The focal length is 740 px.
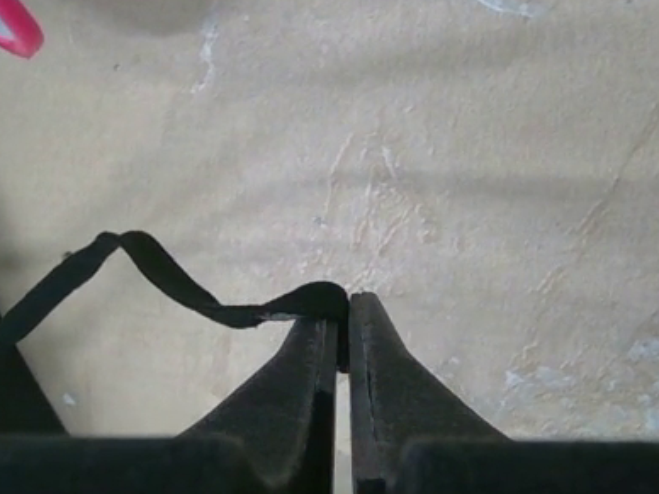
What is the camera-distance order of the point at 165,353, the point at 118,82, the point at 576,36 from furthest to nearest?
the point at 165,353
the point at 118,82
the point at 576,36

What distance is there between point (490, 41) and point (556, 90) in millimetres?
20

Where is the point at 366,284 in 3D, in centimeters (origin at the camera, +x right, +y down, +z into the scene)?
(1.1, 1.1, 21.7)

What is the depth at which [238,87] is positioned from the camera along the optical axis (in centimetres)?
21.2

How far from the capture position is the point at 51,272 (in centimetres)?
27.1

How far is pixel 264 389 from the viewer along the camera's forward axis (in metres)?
0.095

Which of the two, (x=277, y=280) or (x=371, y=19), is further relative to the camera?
(x=277, y=280)

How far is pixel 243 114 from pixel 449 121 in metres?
0.061

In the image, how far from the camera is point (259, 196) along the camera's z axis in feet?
0.729

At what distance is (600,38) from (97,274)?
182mm

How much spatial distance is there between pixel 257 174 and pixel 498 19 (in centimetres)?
8.3

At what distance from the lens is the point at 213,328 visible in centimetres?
24.9

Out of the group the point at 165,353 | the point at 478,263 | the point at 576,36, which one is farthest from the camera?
the point at 165,353

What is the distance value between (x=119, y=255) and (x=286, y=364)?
164 mm

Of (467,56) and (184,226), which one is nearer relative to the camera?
(467,56)

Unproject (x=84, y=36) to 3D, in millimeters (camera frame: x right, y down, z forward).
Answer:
(-76, -65, 228)

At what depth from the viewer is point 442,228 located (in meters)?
0.201

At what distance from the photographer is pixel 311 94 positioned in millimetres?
203

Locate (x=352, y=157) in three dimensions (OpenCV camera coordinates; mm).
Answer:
(6, -25, 205)

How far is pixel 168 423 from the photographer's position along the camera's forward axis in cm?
27.4

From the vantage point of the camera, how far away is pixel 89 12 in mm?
224

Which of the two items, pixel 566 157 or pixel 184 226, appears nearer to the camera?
pixel 566 157

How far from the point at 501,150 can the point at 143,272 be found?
131mm
